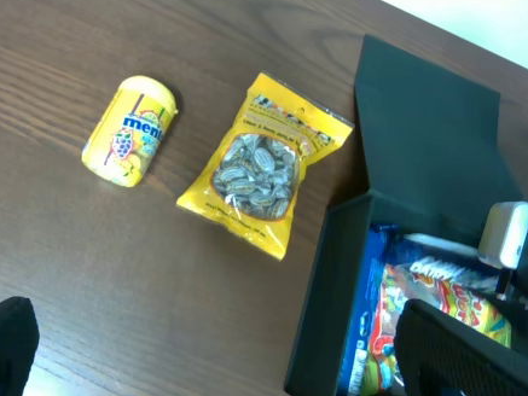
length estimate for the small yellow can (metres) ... 0.098
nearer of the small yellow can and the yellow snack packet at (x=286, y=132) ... small yellow can
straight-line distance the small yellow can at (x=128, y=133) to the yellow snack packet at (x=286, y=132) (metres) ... 0.154
